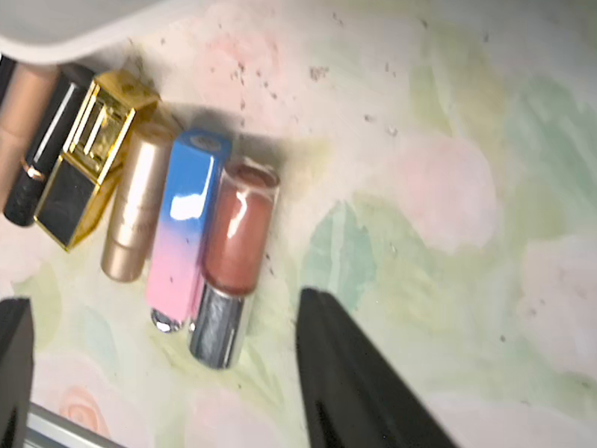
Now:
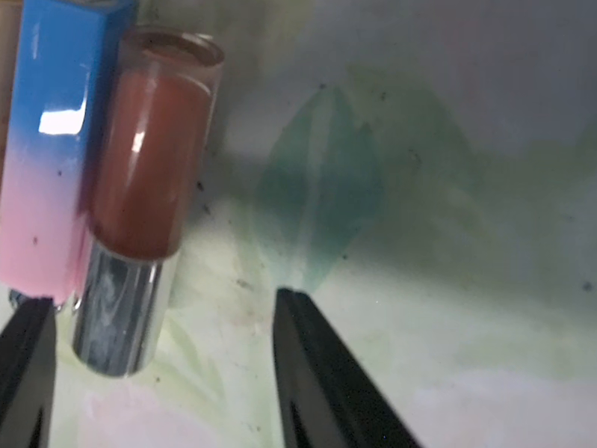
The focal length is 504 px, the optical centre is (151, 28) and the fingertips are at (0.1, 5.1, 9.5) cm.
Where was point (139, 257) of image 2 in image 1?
[231, 294]
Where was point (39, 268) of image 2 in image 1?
[172, 296]
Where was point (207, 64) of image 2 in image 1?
[271, 186]
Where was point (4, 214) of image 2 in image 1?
[154, 262]
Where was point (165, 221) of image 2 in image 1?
[247, 273]
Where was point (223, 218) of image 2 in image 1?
[281, 278]
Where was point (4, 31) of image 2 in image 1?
[161, 159]
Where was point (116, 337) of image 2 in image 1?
[217, 343]
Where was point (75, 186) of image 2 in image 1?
[196, 249]
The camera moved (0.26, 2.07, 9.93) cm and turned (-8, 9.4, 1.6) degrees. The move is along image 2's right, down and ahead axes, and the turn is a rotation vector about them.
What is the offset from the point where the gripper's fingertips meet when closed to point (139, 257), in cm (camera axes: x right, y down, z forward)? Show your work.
Match in image 1: (231, 294)
Lens distortion: small, but non-square pixels can throw off triangulation
Estimated depth ≈ 10.5 cm
Right of the camera ≈ -0.3 cm
Down from the camera ≈ 4.4 cm
Offset = (right, down, depth) − fingertips = (-0.3, 4.4, 10.5) − (0.1, 5.1, 9.5) = (-0.4, -0.7, 1.0) cm
Between the fingers? maybe
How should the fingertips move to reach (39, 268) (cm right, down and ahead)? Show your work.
Match in image 1: (172, 296)
Lens distortion: small
With the camera's turn undone = (172, 296) rotated by (8, -9.4, -1.6) degrees = (96, 213)
Shift in x = 96 − 39 = 57 px
Pixels from centre = 96 − 151 = -55 px
Depth = (focal length × move right − pixels from centre × move ahead) ÷ shift = (504 × 0.26 − (-55) × 9.93) ÷ 57 = (131.04 − (-546.15)) ÷ 57 = 677.19 ÷ 57 = 11.9 cm
Right of the camera ≈ -2.6 cm
Down from the camera ≈ 5.3 cm
Offset = (right, down, depth) − fingertips = (-2.6, 5.3, 11.9) − (0.1, 5.1, 9.5) = (-2.7, 0.2, 2.4) cm
Between the fingers? no
